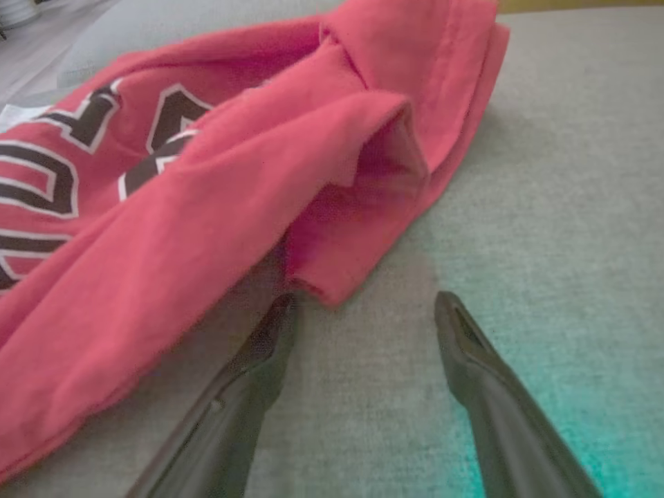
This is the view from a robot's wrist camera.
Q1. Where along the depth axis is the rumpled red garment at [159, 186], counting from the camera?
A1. Roughly 8.4 cm from the viewpoint.

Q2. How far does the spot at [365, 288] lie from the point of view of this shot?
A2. Depth: 11.0 cm.

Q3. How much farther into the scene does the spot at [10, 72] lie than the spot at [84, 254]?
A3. 169.1 cm more distance.

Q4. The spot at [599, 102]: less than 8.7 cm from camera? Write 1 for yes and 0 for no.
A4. 0

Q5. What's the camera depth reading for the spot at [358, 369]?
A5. About 9.4 cm.

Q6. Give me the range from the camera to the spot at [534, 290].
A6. It's roughly 9.9 cm from the lens.

